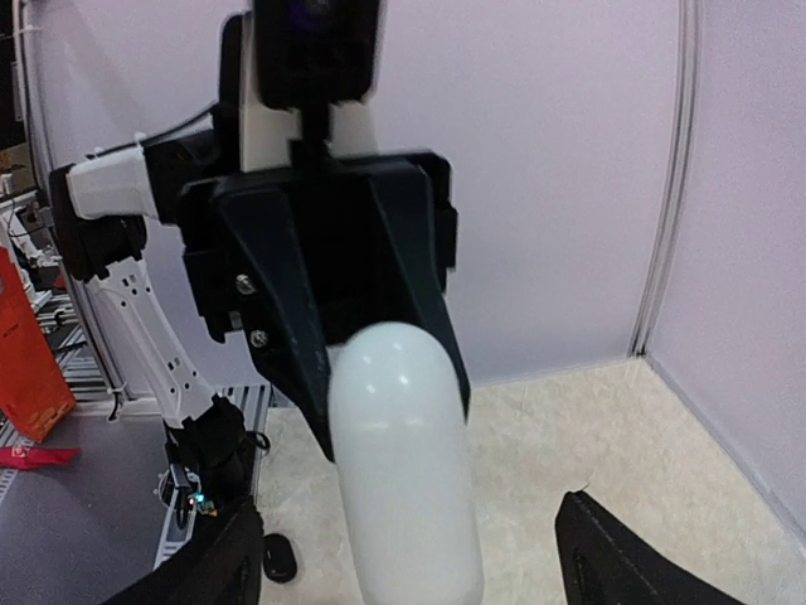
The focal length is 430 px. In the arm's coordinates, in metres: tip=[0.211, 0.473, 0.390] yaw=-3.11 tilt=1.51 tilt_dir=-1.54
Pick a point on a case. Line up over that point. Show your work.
Case: pixel (403, 466)
Where the gripper would land: (409, 522)
Error right in the picture ≈ 0.000 m
Error up in the picture ≈ -0.013 m, after correcting for the viewing angle (in raw pixels, the point is above the landing spot)
Picture right, in the arm's axes = (cos(yaw), sin(yaw)) = (cos(-3.11), sin(-3.11)) = (-1.000, -0.032)
Picture up, in the arm's axes = (-sin(yaw), cos(yaw)) = (0.032, -1.000)
Move = error right × picture right + error up × picture up = 0.000 × (-1.000, -0.032) + (-0.013) × (0.032, -1.000) = (0.000, 0.013) m
Target = tip + move = (0.211, 0.473) + (0.000, 0.013) = (0.211, 0.486) m
Distance to move = √(0.000² + 0.013²) = 0.013 m
Lined up before moving (within 0.02 m)? 0.013 < 0.02, so yes
